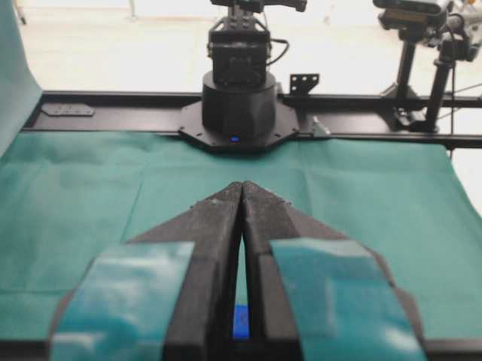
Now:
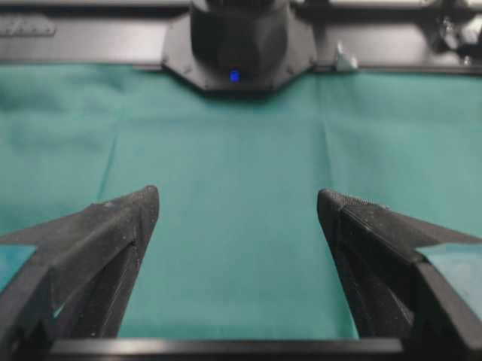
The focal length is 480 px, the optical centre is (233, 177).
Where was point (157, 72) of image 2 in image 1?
[174, 138]
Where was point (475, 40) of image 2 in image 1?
[423, 119]
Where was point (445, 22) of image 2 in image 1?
[400, 109]
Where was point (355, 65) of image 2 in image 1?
[328, 132]
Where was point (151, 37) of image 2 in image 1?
[168, 117]
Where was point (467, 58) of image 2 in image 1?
[417, 131]
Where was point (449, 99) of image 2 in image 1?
[402, 156]
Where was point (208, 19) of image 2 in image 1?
[216, 93]
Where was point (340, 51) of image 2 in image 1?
[316, 121]
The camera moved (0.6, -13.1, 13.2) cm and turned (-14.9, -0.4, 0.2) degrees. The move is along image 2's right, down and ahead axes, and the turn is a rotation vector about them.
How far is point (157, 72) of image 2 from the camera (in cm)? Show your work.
Match in image 1: (174, 138)
Lens distortion: small
Corrected for the turn = (174, 138) rotated by (14.9, 0.4, -0.2) degrees = (174, 7)
Disparity in y = 7 - 72 = -65 px
Pixels from centre = 7 - 177 = -170 px
Depth = (focal length × move down - pixels from centre × move ahead) / disparity = (480 × (-13.1) - (-170) × 13.2) / (-65) = (-6288 - (-2244)) / (-65) = -4044 / (-65) = 62.2 cm
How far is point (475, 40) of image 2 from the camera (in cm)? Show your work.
Match in image 1: (423, 119)
Lens distortion: small
Corrected for the turn = (423, 119) rotated by (14.9, 0.4, -0.2) degrees = (440, -16)
Disparity in y = -16 - 40 = -56 px
Pixels from centre = -16 - 177 = -193 px
Depth = (focal length × move down - pixels from centre × move ahead) / disparity = (480 × (-13.1) - (-193) × 13.2) / (-56) = (-6288 - (-2547.6)) / (-56) = -3740.4 / (-56) = 66.8 cm
